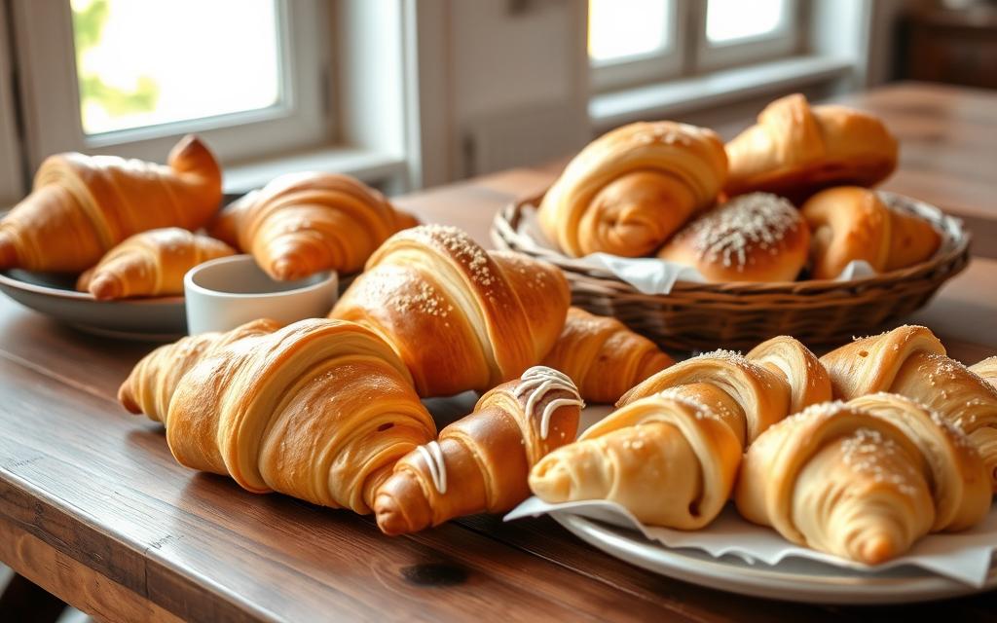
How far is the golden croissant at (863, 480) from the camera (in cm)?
57.9
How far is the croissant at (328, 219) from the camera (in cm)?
103.4
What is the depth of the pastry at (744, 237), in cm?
98.8
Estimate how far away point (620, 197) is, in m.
1.051
